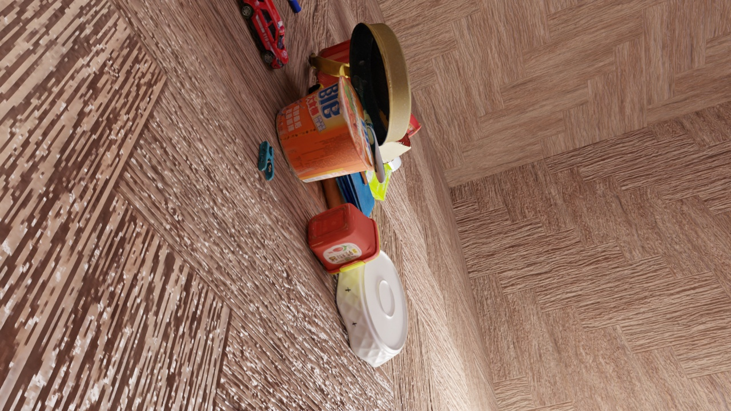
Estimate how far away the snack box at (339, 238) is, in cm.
76.7
